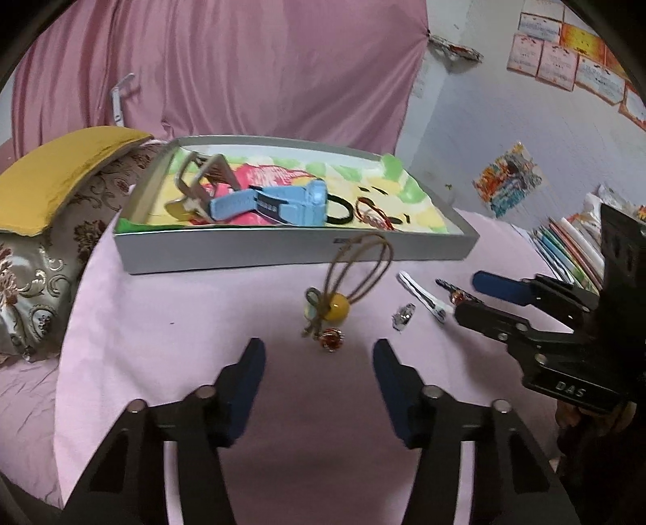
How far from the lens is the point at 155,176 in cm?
20.4

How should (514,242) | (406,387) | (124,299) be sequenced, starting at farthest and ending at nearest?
1. (514,242)
2. (124,299)
3. (406,387)

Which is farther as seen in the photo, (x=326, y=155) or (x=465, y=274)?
(x=326, y=155)

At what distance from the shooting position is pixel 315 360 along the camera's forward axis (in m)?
0.136

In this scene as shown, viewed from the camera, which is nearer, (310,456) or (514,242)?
(310,456)

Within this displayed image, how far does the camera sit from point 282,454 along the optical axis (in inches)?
3.74

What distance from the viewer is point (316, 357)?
0.138 meters

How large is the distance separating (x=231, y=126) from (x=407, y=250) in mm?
1217

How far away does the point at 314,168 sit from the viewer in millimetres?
342

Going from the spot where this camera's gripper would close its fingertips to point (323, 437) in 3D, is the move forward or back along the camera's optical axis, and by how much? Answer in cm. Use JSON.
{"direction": "back", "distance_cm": 2.5}

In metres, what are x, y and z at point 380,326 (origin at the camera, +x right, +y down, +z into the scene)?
(0.042, 0.031, 0.166)

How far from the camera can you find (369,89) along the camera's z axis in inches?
39.07

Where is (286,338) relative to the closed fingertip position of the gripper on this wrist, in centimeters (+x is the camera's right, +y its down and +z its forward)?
(-1.9, -0.1, 1.1)

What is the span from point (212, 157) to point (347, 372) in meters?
0.168

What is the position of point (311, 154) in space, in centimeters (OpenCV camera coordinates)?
(-1.3, -20.1, 35.8)

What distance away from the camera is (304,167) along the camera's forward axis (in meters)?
0.338

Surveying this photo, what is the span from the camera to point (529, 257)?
375 millimetres

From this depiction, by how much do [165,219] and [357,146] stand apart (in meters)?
1.323

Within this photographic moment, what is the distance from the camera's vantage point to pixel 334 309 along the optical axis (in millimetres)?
141

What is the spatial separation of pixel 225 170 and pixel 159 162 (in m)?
0.128

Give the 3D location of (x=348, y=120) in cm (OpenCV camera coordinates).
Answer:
(15.7, -86.0, 111.7)

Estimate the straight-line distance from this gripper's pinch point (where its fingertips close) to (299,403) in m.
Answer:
0.033

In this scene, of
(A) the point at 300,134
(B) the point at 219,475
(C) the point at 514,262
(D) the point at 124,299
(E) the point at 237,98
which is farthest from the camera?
(A) the point at 300,134

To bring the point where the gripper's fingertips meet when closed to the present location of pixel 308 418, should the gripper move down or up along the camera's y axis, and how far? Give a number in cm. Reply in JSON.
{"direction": "down", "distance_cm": 3.4}

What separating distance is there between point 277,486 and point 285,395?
0.049 m

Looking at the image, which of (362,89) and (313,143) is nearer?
(313,143)

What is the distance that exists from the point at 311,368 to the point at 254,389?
47 mm
